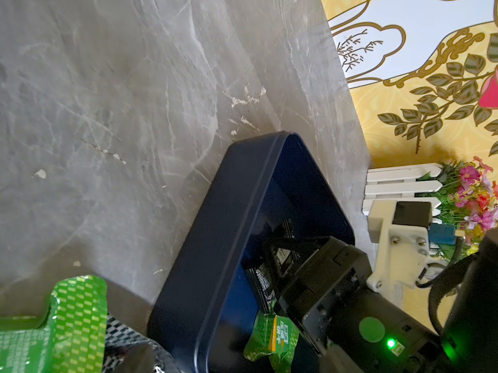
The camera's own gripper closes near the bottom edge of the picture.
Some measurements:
[request] Relative to the TCP, is the green cookie packet at pixel <270, 341> off to the right?
[A] No
[B] Yes
[reply] [B]
[request] What distance along the pointing axis separates the jaws from the box at pixel <199, 274>?
[A] 1.0 inches
[B] 3.2 inches
[C] 1.8 inches
[reply] [B]
[request] Camera view: the box at pixel <199, 274> left or right of the gripper?
[A] right
[B] left
[reply] [B]
[request] From the tips of the fingers, how far forward along the approach axis is the green cookie packet at pixel <270, 341>?
[A] 4.5 inches
[B] 2.6 inches
[reply] [A]
